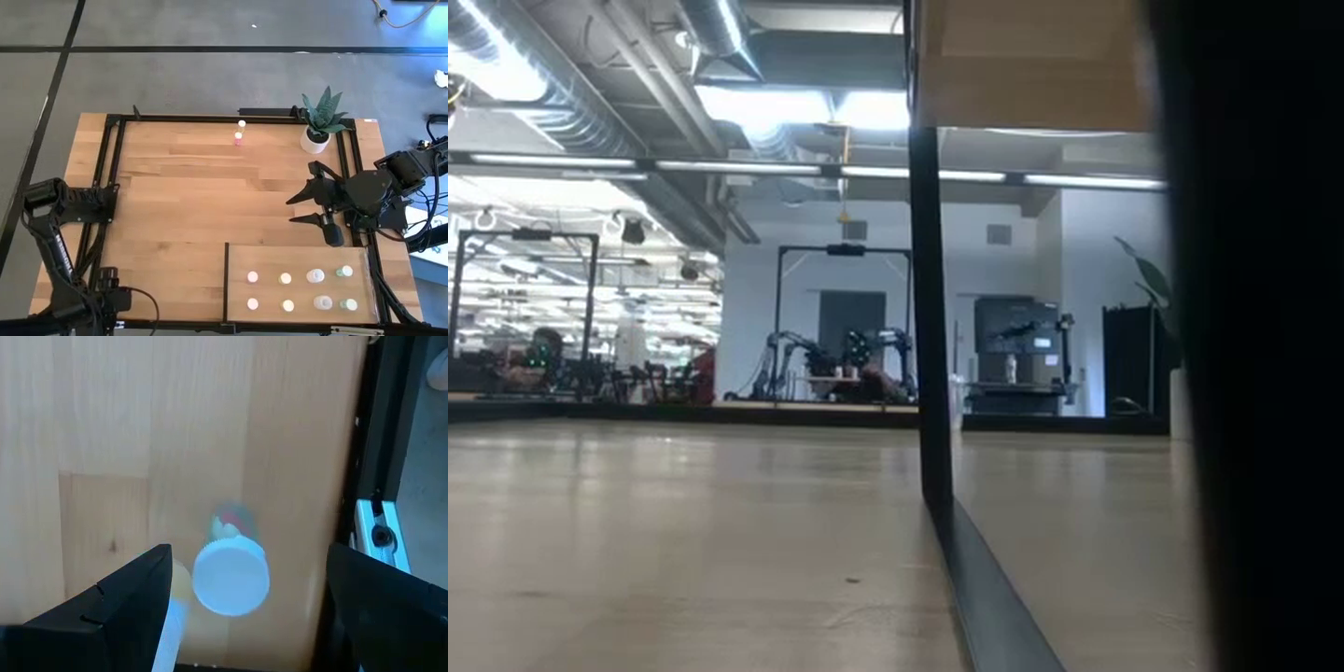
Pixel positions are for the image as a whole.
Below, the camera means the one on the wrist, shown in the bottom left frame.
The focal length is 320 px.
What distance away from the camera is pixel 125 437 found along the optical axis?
0.162m

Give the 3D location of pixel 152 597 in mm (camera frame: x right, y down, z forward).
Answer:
(-18, 24, 83)

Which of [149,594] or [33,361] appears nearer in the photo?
[149,594]

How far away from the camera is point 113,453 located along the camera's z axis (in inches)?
6.46

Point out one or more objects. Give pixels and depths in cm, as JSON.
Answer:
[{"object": "white-capped bottle", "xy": [231, 577], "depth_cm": 11.2}]

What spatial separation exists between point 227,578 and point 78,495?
10.2 centimetres

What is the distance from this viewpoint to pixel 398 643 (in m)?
0.067

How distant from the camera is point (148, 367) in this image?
0.154 metres

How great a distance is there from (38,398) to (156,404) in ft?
0.195

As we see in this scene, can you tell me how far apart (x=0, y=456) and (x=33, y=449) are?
1.9cm

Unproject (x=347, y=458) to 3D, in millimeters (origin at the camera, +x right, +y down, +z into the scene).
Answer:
(62, -23, 165)

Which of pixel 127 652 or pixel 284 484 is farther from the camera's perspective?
pixel 284 484

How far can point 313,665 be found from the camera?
0.632 ft

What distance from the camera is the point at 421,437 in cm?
93.2

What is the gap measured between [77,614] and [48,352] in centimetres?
14.4

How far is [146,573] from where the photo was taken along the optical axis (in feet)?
0.261

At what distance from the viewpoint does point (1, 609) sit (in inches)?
7.35
